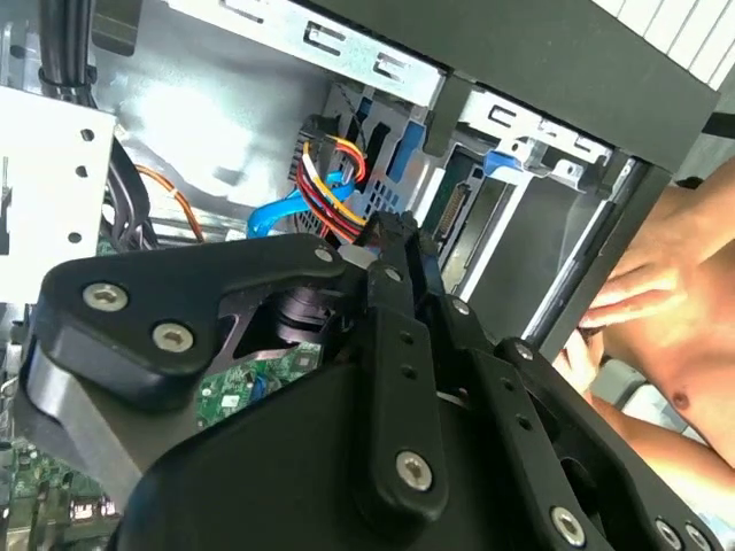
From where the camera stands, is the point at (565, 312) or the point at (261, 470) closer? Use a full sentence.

In the depth comparison of the point at (565, 312) and the point at (261, 470), the closer one is the point at (261, 470).

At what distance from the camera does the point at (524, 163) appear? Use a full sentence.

Looking through the camera, the point at (524, 163) is about 0.195 m away.

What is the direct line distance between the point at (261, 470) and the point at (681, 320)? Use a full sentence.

The vector from the point at (261, 470) to the point at (681, 320) has a length of 0.767 m.

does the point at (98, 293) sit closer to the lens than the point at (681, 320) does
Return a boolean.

true

